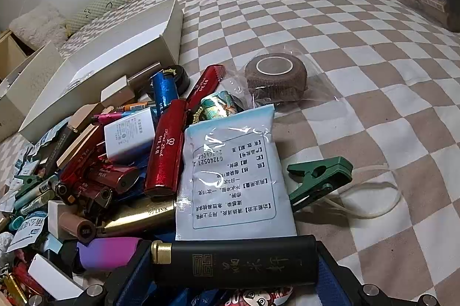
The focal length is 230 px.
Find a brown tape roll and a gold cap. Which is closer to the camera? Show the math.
Brown tape roll: at (276, 72), depth ≈ 15.6 cm
Gold cap: at (162, 253), depth ≈ 10.2 cm
Depths: 10.2 < 15.6
Closer: gold cap
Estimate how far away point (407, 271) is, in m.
0.086
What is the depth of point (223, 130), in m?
0.139
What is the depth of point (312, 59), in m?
0.193
